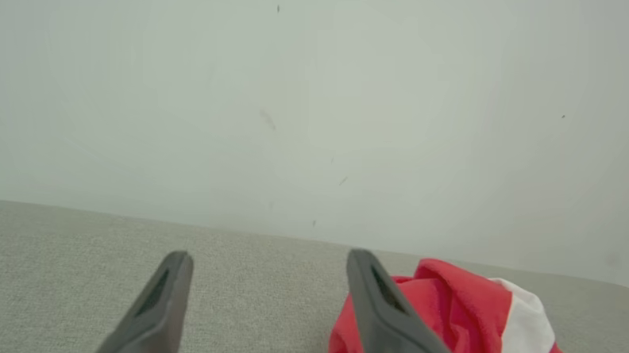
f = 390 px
Query: Straight-line distance, the spot at (x=520, y=302) to the spot at (x=27, y=163)?
A) 0.667 m
B) 0.439 m
C) 1.015 m
D) 0.288 m
Result: A
Query: Range to the spot at (x=112, y=82)?
A) 0.812 m
B) 0.563 m
Result: B
Query: Guess how far the spot at (x=372, y=312) is from the lens.
A) 0.128 m
B) 0.204 m
C) 0.051 m
D) 0.081 m
Result: D
Query: Pick the nearer of the spot at (x=227, y=275) and the spot at (x=140, y=95).
A) the spot at (x=227, y=275)
B) the spot at (x=140, y=95)
Result: A
Query: Compute the norm of the vector from the spot at (x=112, y=82) to the spot at (x=140, y=95).
A) 0.207 m
B) 0.095 m
C) 0.044 m
D) 0.020 m
Result: C
Query: What distance separates the spot at (x=27, y=163) from the camera?
A) 0.332 m
B) 0.570 m
Result: B
Query: What's the distance to the spot at (x=520, y=302) from the camera position?
A) 0.222 m
B) 0.147 m
Result: A
Query: what depth is the spot at (x=251, y=305) at
A) 0.298 m
B) 1.180 m
C) 0.593 m
Result: A
